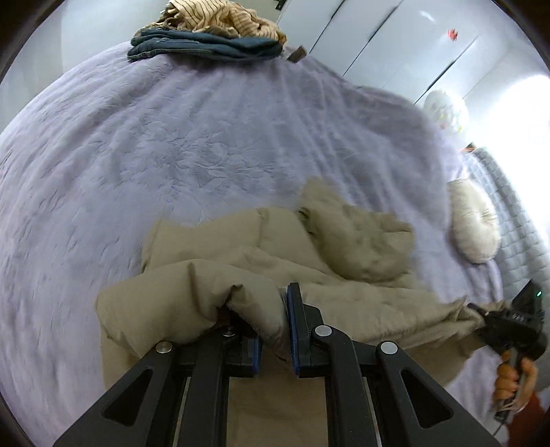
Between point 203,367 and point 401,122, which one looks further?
point 401,122

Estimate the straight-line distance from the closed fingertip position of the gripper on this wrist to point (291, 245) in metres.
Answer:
0.124

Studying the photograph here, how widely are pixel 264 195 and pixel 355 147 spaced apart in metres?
0.318

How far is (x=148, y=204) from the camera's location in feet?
0.762

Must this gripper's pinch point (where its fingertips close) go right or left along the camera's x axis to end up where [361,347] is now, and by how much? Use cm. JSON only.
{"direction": "right", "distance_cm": 3.6}

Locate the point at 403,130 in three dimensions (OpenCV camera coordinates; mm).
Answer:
(402, -335, 538)

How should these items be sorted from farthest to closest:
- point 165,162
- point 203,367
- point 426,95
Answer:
1. point 426,95
2. point 165,162
3. point 203,367

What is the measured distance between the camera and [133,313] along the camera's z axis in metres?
0.073

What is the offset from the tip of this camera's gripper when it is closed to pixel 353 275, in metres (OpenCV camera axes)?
(0.108, 0.022, 0.158)

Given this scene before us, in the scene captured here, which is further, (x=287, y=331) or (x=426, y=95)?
(x=426, y=95)

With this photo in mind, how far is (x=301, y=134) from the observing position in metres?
0.434

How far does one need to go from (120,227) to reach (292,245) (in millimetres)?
209

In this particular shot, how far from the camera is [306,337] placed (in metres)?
0.080

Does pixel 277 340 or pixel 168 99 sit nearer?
pixel 277 340

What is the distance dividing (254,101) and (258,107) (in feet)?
0.073

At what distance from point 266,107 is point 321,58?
1.603 metres

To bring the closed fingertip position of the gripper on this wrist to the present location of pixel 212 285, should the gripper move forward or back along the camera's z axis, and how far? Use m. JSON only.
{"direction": "back", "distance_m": 0.044}

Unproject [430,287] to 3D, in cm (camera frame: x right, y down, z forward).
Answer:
(37.8, 13.1, 41.9)

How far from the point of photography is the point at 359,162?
1.498 feet

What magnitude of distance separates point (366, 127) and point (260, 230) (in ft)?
1.756

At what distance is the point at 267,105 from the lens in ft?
1.396

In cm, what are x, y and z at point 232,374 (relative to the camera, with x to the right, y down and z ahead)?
(-1.7, 5.4, 6.9)

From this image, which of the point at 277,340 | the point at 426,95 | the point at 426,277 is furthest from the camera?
the point at 426,95

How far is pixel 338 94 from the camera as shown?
0.557 m

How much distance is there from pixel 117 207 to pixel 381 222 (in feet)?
1.333

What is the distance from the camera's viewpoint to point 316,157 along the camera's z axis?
421 millimetres

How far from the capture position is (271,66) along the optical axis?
47.4 cm
